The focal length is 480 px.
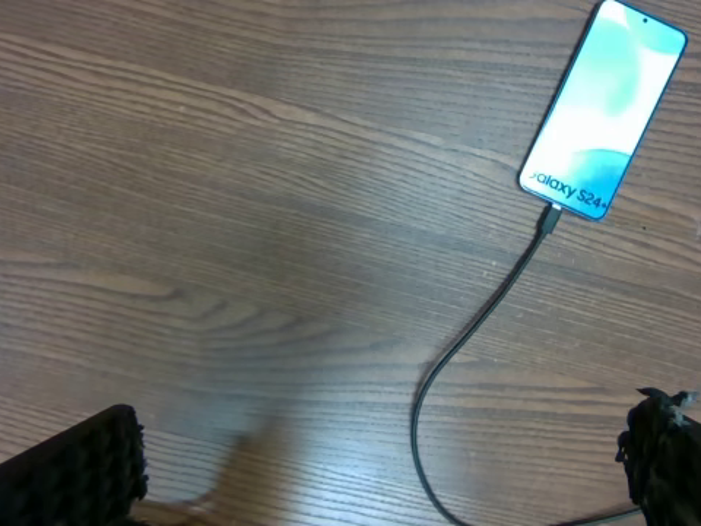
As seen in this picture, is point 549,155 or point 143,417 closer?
point 549,155

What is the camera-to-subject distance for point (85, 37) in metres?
0.366

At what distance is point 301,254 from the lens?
1.245 feet

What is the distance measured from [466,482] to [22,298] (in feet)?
1.291

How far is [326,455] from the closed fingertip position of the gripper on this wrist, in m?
0.327

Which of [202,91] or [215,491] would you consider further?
[215,491]

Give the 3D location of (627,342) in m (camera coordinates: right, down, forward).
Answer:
(0.230, 0.066, 0.383)

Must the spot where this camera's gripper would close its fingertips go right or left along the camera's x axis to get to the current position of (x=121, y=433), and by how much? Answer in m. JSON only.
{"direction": "left", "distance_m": 0.045}

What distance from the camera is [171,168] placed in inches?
14.73

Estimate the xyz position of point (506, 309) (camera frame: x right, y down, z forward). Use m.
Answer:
(0.127, 0.038, 0.382)

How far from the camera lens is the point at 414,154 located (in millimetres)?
370

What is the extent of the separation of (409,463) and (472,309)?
0.141 meters

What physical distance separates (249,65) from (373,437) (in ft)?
1.027

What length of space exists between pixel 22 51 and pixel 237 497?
0.391 meters

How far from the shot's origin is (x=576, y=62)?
35.3 centimetres

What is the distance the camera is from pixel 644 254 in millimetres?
375

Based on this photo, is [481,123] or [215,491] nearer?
[481,123]

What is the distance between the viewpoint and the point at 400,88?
0.365 m

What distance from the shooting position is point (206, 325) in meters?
0.387

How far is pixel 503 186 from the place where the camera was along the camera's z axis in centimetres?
37.1

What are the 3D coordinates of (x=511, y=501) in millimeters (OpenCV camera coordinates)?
(138, 205, 398)

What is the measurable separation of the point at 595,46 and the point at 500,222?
151 millimetres

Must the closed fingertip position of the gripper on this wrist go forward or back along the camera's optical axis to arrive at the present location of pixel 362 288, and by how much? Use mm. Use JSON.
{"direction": "forward", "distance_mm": 286}

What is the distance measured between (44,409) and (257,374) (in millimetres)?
178

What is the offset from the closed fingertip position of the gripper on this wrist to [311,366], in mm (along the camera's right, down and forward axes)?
(-34, 50, 294)
